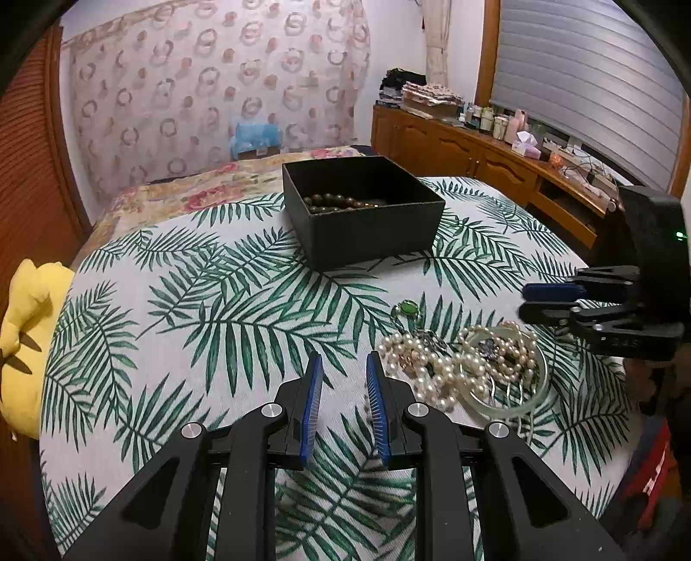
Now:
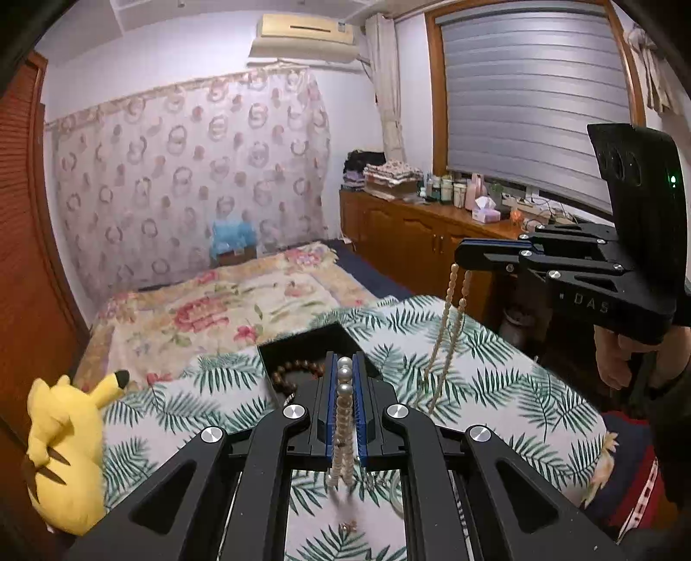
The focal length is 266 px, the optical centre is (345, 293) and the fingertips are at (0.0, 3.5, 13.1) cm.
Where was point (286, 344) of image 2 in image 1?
[319, 172]
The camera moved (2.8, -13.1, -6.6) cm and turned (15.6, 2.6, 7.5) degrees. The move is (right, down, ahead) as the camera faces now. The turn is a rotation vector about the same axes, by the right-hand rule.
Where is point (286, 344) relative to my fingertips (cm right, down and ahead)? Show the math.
Match in image 1: (319, 172)
Lens distortion: too large to triangulate
Depth by eye ≈ 37.5 cm
Right of the camera ≈ -8.4 cm
Down from the camera ≈ 7.4 cm
From the fingertips = (right, down, depth) − fingertips = (-8.4, 7.4, 37.5) − (0.0, 3.5, 13.1) = (-8.4, 3.9, 24.4) cm
Between the fingers? no
